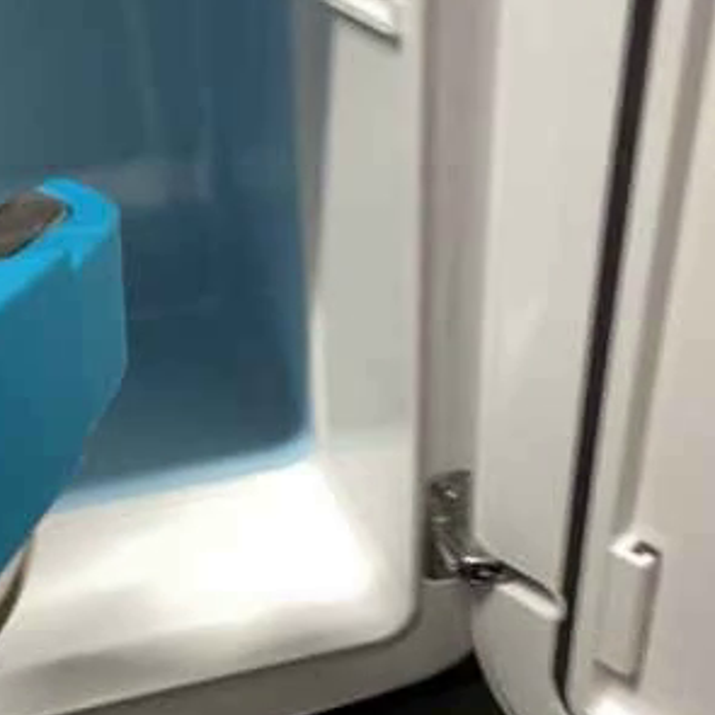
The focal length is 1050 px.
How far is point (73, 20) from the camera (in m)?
0.37
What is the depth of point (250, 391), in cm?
38.6
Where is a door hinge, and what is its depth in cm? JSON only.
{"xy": [449, 553], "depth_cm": 26.5}
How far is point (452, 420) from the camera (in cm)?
25.5
